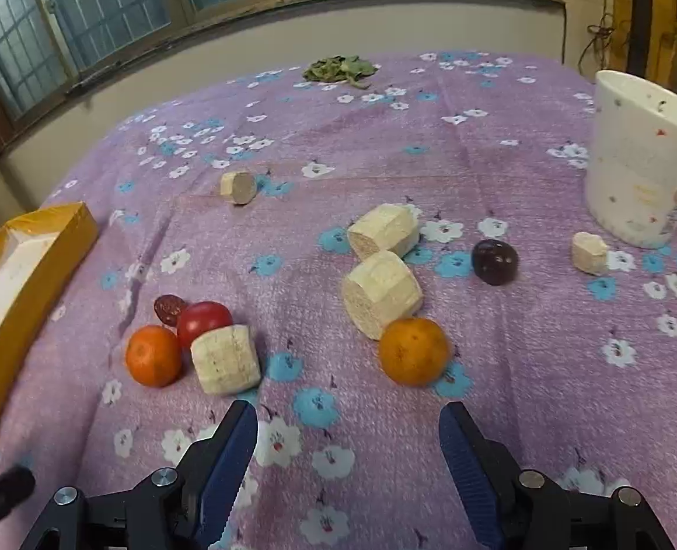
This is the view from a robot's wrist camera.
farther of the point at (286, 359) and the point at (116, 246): the point at (116, 246)
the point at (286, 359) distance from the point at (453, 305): 9.3 centimetres
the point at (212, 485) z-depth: 7.1 centimetres
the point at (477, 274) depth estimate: 19.4 centimetres
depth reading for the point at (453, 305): 18.7 centimetres
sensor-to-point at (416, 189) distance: 25.9 centimetres
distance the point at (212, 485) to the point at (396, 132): 33.3 centimetres
